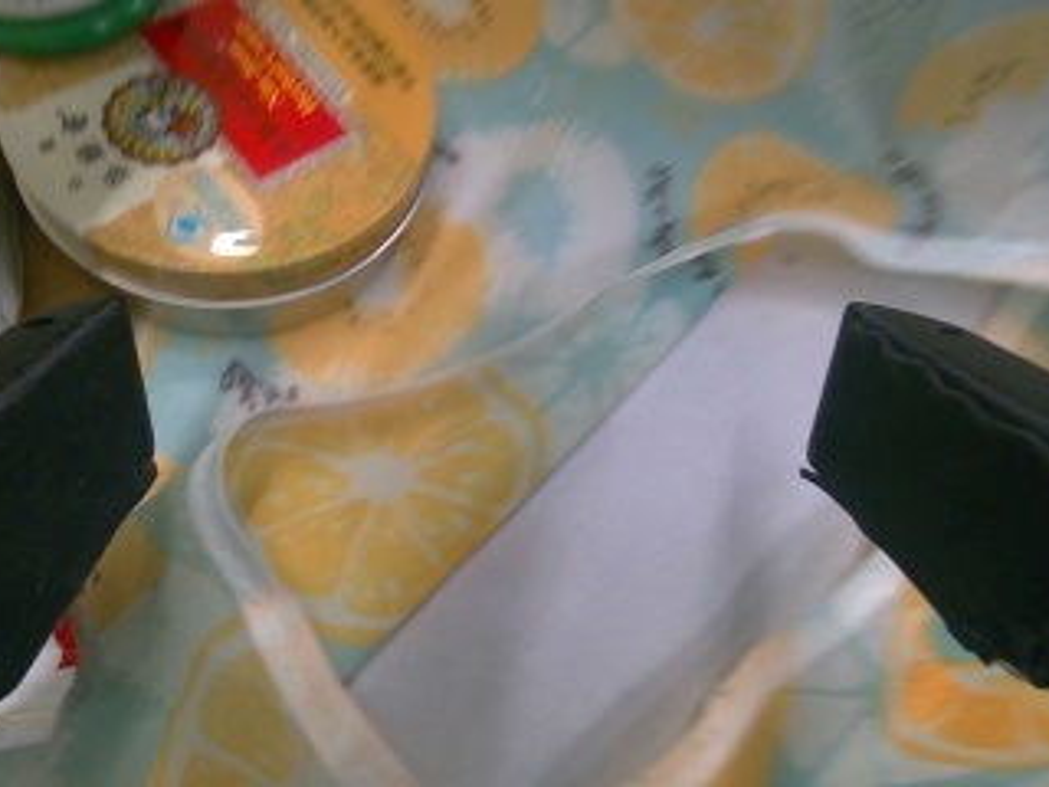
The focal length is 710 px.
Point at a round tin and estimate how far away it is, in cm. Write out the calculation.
Pixel: (214, 155)
Opposite edges: (4, 149), (427, 149)
Apparent size = 427 - 4 = 423 px
Real size ≈ 6.5 cm
Depth = focal length · real size / apparent size = 710 · 6.5 / 423 = 10.9 cm
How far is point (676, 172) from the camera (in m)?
0.151
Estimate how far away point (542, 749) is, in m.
0.110
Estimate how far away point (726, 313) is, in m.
0.143
